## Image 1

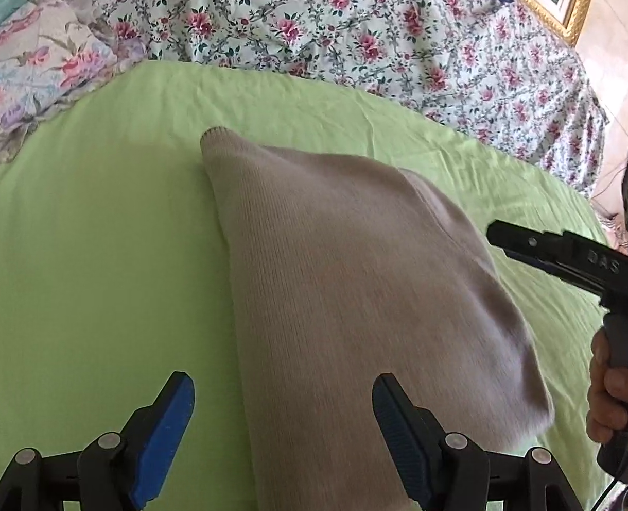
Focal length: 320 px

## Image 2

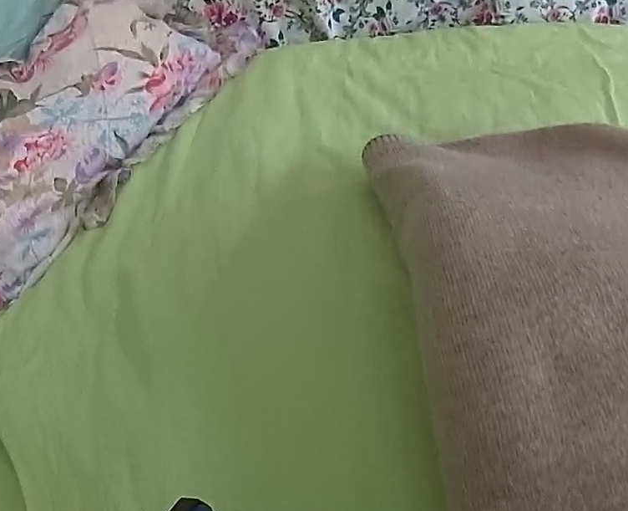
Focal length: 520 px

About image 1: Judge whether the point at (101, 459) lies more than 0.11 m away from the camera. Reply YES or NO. NO
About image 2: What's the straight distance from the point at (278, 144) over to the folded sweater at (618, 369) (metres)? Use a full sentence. Between the point at (278, 144) and the folded sweater at (618, 369), the distance is 0.356 m.
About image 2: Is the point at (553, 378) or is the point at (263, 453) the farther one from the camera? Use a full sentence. Comparing how far the point at (553, 378) and the point at (263, 453) are from the camera, the farther is the point at (263, 453).
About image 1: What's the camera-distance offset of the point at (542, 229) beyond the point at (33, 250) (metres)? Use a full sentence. Measured from the camera, the point at (542, 229) sits behind the point at (33, 250) by 0.291 m.
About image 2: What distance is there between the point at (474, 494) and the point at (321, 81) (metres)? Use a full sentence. The estimated distance from the point at (321, 81) to the point at (474, 494) is 0.449 m.
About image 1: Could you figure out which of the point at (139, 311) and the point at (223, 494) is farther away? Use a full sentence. Depth comparison of the point at (139, 311) and the point at (223, 494): the farther is the point at (139, 311).
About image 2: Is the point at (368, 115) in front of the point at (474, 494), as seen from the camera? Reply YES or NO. NO
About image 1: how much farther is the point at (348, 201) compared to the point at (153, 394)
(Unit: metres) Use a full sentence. From the camera, the point at (348, 201) is more distant than the point at (153, 394) by 0.089 m.
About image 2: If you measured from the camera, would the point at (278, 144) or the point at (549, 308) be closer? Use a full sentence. Of the two, the point at (278, 144) and the point at (549, 308), the one nearest the camera is the point at (549, 308).
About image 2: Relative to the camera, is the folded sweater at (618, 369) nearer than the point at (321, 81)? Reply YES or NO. YES
